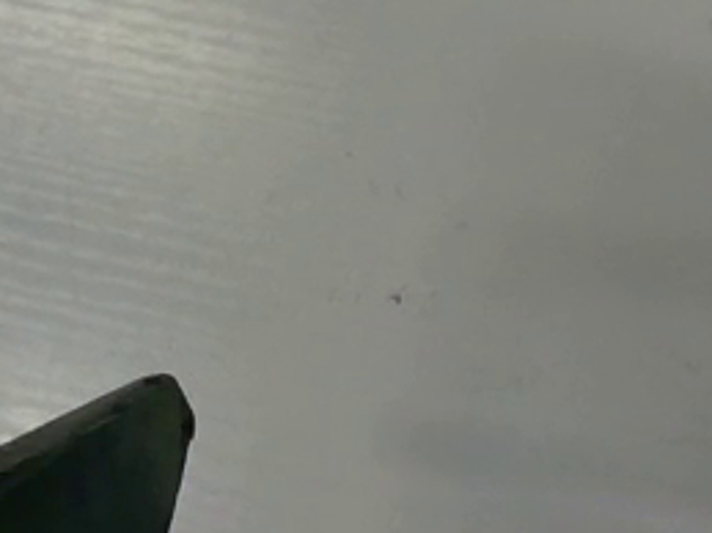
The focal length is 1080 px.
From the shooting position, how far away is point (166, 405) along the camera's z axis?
0.150 metres

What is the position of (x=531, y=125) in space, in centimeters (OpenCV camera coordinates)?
(3.9, -3.2, 23.9)

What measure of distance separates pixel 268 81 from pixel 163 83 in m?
0.023

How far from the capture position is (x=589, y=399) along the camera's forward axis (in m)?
0.240

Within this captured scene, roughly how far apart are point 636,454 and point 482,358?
41mm

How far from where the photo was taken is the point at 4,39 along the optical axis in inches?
9.87

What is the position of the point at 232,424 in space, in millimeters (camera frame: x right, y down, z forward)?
(-27, 35, 249)

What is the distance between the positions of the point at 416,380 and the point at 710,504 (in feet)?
0.239

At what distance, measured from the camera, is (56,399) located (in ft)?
0.829

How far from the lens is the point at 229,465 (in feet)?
0.817

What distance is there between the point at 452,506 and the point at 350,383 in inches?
1.43

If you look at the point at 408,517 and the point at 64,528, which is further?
the point at 408,517

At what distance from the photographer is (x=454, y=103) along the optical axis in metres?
0.240

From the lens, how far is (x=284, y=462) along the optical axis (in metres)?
0.248

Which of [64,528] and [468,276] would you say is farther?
[468,276]

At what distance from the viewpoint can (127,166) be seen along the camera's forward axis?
0.249 metres

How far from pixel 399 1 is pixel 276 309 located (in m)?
0.074

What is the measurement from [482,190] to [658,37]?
52 millimetres

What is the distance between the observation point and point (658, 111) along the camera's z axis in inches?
9.27

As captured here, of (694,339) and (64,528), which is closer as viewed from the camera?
(64,528)

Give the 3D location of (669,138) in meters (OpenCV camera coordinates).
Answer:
(0.070, -0.029, 0.235)
